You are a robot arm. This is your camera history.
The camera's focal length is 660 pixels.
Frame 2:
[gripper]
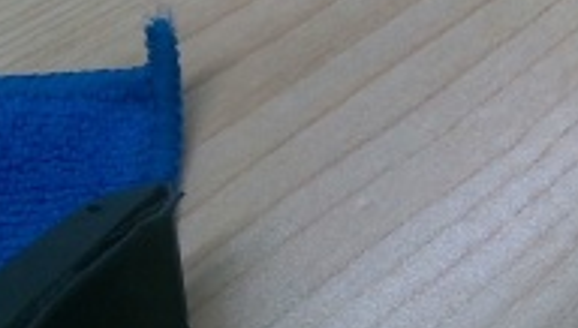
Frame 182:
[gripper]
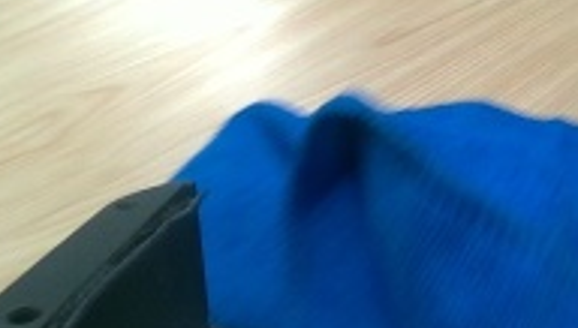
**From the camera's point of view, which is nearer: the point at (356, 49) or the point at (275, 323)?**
The point at (275, 323).

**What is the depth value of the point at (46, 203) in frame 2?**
10.6 cm.

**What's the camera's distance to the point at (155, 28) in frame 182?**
33.5 cm.

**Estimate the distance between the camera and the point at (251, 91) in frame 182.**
29.8 cm.

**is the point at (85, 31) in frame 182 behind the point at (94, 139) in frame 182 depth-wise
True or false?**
True.

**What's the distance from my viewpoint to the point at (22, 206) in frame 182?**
25.8 cm.

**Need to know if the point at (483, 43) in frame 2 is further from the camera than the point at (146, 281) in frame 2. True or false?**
True.

